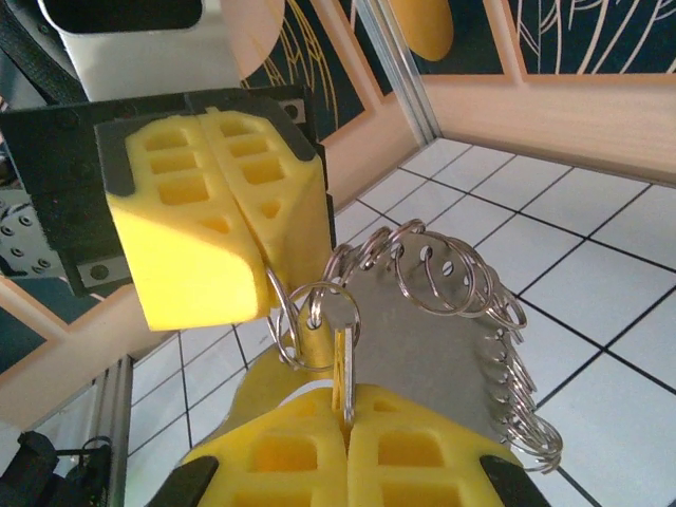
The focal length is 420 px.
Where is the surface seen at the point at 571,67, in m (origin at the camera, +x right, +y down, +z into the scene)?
(0.269, -0.219, 0.474)

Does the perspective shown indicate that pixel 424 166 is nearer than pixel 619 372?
No

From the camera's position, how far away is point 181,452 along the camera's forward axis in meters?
0.513

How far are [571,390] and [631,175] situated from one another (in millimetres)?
300

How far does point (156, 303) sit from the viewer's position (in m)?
0.095

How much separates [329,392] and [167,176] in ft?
0.198

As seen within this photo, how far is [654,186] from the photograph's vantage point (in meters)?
0.447

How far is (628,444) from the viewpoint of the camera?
0.291 m

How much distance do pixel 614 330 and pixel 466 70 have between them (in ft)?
1.483

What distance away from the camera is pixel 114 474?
0.537 metres

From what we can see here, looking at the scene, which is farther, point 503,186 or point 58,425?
point 58,425

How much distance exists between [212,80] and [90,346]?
2.500 feet

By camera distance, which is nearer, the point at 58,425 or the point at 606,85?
the point at 606,85

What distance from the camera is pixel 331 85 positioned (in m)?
0.741

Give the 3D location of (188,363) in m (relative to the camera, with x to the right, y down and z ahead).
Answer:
(-0.233, 0.166, 0.650)

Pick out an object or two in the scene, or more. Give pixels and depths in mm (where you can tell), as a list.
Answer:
- keyring (473,313)
- key (342,359): 82 mm

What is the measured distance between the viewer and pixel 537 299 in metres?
0.417

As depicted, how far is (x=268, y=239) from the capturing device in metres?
0.084
